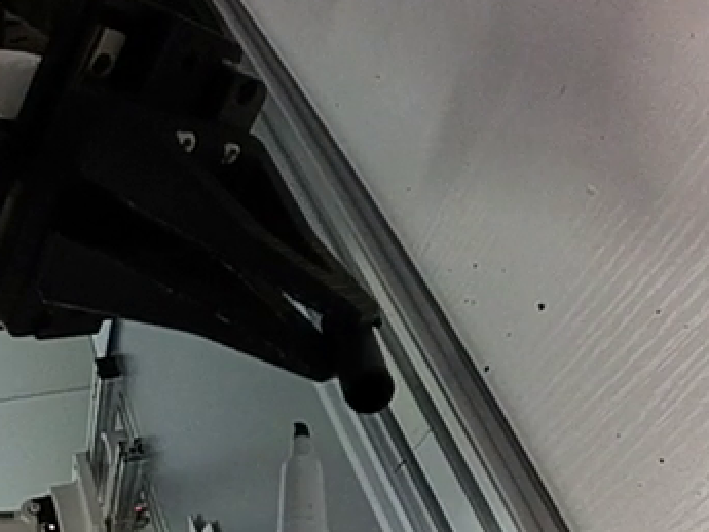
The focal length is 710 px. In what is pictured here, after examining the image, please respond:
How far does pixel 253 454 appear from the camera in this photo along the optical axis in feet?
1.55

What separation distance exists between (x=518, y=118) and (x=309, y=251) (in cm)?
11.4

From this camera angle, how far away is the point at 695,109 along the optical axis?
19.0 centimetres

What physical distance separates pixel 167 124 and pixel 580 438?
17.4 centimetres

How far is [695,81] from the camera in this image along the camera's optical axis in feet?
0.62

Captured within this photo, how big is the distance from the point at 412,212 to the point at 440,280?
0.114 ft

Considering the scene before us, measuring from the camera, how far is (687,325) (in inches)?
7.84

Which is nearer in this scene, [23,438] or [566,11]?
[566,11]

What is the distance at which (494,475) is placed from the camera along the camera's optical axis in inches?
10.54

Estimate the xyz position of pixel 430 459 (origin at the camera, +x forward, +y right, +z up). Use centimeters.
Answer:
(29.8, 3.4, -8.3)

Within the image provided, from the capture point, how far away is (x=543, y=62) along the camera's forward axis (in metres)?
0.24

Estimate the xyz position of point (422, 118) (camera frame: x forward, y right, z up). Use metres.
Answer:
(0.303, 0.030, 0.064)

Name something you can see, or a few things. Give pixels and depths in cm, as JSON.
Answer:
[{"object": "cap", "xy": [364, 378], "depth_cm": 15.2}]

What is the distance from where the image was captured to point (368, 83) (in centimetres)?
33.5

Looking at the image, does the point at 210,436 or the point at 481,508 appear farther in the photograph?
the point at 210,436

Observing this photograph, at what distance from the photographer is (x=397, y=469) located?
32.0 cm

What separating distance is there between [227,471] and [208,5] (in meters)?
0.35
